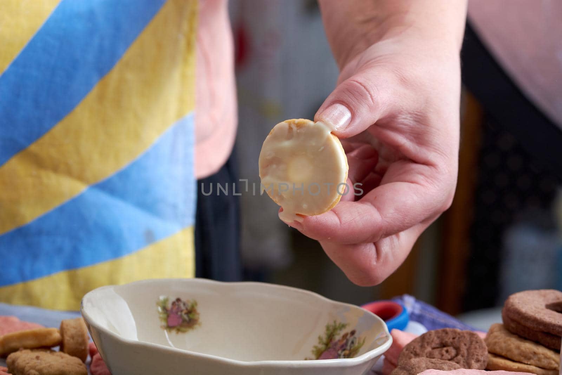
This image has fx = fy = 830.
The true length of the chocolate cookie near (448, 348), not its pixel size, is 2 inches.
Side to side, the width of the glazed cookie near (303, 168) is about 2 inches.
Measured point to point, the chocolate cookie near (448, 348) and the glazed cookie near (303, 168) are 5 inches apart.
